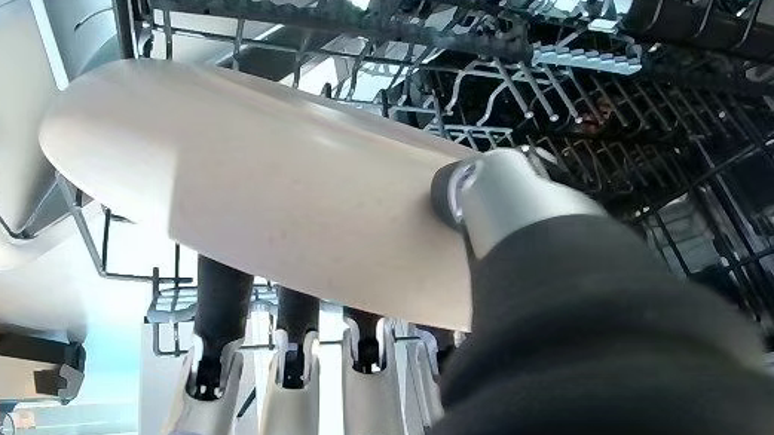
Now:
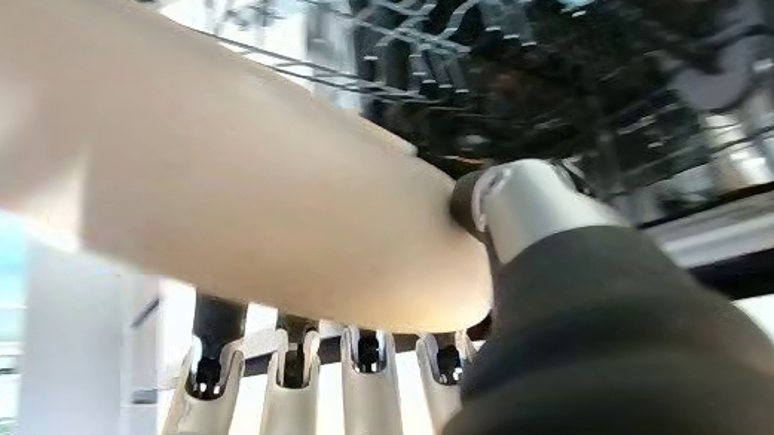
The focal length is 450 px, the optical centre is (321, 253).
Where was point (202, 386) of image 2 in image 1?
on the gripper
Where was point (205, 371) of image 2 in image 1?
on the gripper
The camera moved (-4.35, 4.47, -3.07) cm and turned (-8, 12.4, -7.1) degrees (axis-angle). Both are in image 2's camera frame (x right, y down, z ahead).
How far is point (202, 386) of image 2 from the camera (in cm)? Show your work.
In image 1: it moves with the camera, so can't triangulate
Estimated depth ≈ 10.8 cm
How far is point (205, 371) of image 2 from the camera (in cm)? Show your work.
In image 1: it moves with the camera, so can't triangulate
Estimated depth ≈ 10.9 cm
